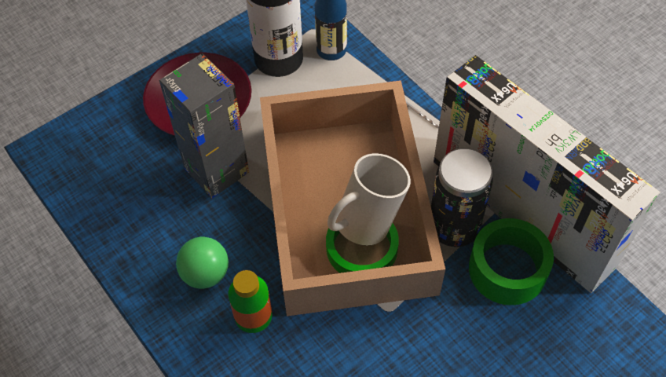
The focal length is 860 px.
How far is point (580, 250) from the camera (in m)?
1.076
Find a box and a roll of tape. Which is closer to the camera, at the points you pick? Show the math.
Box: at (545, 171), depth ~ 102.9 cm
Roll of tape: at (521, 239), depth ~ 113.8 cm
Compare the depths: 102.9 < 113.8
Closer: box
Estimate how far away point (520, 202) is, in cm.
111.5
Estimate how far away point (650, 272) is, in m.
2.000
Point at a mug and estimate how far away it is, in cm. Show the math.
Position in the image: (368, 207)
Edge pixels: (350, 239), (392, 158)
Span in the image = sqrt((392 - 350)**2 + (239 - 158)**2) = 91 px
Physical span ~ 11.8 cm
Depth = focal length * physical span / span in the image = 860 * 11.8 / 91 = 111.5 cm
